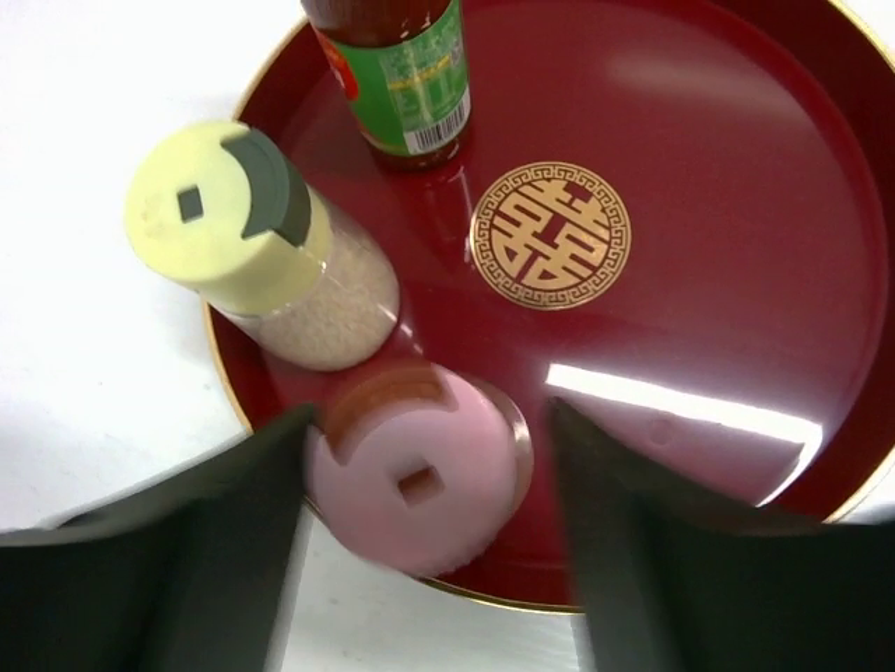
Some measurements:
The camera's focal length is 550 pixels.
lateral move to align with the plate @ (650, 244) (meters; count left as positive): -0.093
end effector to the amber bottle axial (meters): 0.108
fingers to the plate forward along the gripper's axis (meters): 0.105
lateral correction for the amber bottle: left
